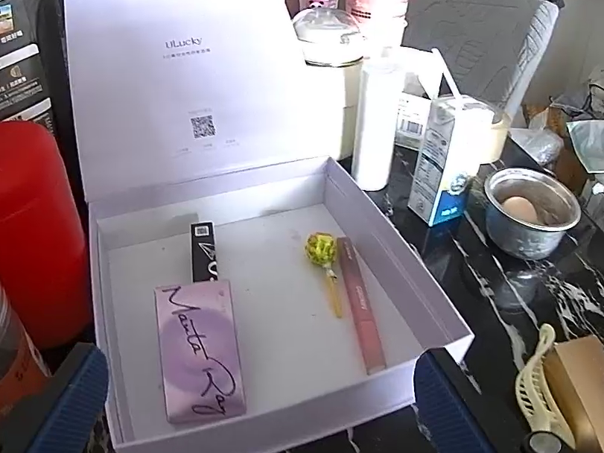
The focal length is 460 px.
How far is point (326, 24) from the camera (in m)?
0.426
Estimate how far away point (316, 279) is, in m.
0.372
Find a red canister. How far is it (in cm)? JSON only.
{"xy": [6, 229], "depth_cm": 24.6}
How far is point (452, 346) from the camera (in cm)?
25.5
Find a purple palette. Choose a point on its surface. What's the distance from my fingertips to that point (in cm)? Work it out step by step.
Where the fingertips would meet: at (255, 345), depth ~ 13.1 cm
Purple palette: at (199, 361), depth ~ 27.7 cm
Ahead = object depth - fingertip depth = 27.7 - 13.1 = 14.6 cm
Right of the fingertips ~ -3.5 cm
Down from the fingertips ~ 5.0 cm
Straight-line distance = sqrt(ahead**2 + right**2 + down**2) = sqrt(14.6**2 + (-3.5)**2 + 5.0**2) = 15.8 cm
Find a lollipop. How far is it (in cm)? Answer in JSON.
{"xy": [322, 252], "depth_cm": 36.9}
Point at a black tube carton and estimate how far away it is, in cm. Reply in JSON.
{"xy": [205, 250], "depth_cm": 36.3}
